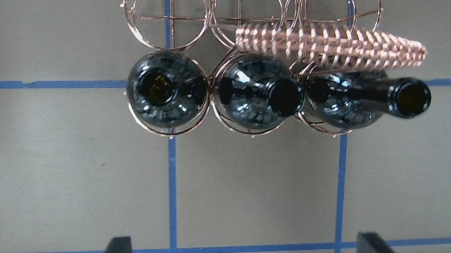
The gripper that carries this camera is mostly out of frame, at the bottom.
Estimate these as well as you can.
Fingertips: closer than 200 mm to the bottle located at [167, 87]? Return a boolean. True
